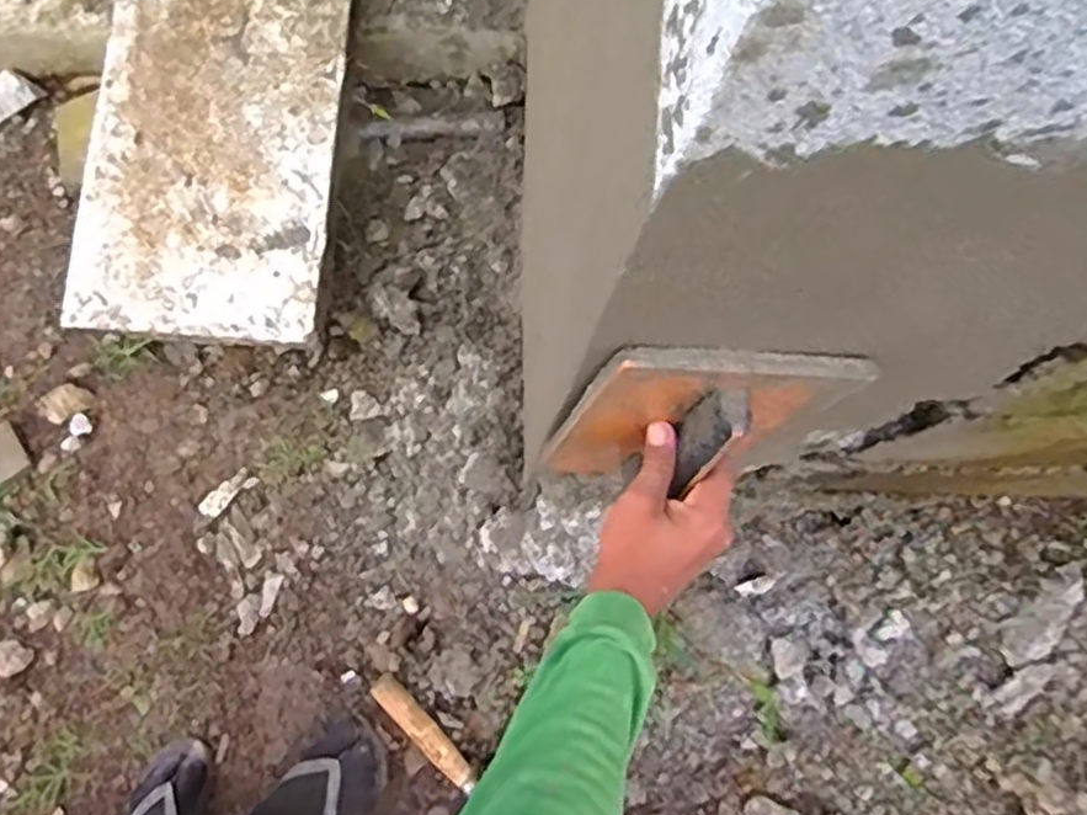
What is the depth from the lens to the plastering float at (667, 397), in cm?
57.9
